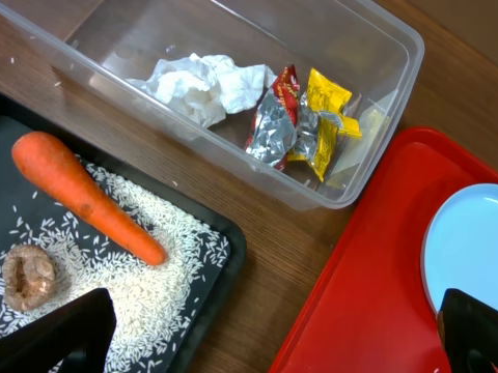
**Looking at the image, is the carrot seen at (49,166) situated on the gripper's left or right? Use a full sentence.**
Relative to the end effector, the carrot seen at (49,166) falls on the left.

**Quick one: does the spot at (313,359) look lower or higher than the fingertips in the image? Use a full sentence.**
The spot at (313,359) is lower in the image.

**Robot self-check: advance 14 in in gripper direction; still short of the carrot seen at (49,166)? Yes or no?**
No

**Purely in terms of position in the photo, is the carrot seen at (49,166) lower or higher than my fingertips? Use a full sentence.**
The carrot seen at (49,166) is higher in the photo.

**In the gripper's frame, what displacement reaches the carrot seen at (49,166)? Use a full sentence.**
Using the gripper's own axes, the move from the fingertips to the carrot seen at (49,166) is 7.2 in left, 1.2 in down and 6.8 in forward.

